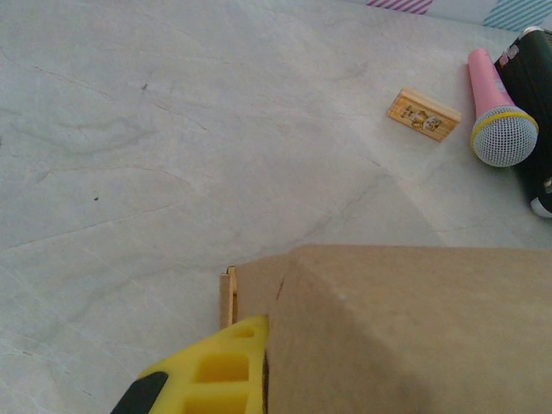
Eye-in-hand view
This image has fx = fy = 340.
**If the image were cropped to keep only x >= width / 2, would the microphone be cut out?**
no

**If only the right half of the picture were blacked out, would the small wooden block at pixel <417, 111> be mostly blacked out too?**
yes

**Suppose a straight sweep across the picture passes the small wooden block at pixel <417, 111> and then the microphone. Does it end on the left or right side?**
right

